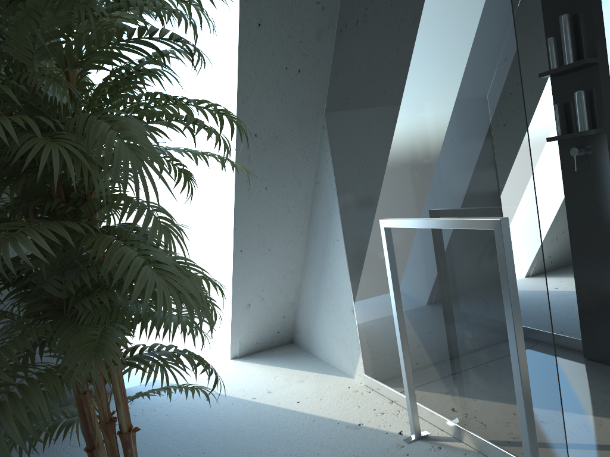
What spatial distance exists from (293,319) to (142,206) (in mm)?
2366

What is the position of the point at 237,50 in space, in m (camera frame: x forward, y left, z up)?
(2.18, 0.28, 0.73)

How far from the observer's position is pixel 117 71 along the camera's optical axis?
141cm

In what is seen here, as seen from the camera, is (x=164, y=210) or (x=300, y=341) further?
(x=300, y=341)

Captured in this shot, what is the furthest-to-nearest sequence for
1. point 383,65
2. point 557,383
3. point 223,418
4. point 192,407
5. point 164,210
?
point 192,407, point 223,418, point 383,65, point 557,383, point 164,210

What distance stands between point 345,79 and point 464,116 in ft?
2.57

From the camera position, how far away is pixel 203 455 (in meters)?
2.18

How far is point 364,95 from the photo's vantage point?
2.17 metres

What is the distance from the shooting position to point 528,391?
4.77 feet

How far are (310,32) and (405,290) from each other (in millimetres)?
1162

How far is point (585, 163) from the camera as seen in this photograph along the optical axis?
93.0 inches

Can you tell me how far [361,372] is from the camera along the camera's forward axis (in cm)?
266

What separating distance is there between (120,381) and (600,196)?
6.85 ft

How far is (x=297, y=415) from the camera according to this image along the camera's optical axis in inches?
95.5

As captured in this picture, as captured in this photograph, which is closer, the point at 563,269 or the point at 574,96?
the point at 574,96

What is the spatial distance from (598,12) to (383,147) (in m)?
1.09

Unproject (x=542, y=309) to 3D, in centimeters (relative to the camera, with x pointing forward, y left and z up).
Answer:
(150, -67, -23)

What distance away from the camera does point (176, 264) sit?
1076 mm

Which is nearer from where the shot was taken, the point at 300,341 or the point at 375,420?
the point at 375,420

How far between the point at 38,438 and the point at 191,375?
6.89ft

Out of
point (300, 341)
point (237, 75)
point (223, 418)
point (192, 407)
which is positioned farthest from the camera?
point (300, 341)

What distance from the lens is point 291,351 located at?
3392 mm

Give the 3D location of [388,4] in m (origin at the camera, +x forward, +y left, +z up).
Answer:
(1.91, -0.30, 0.81)
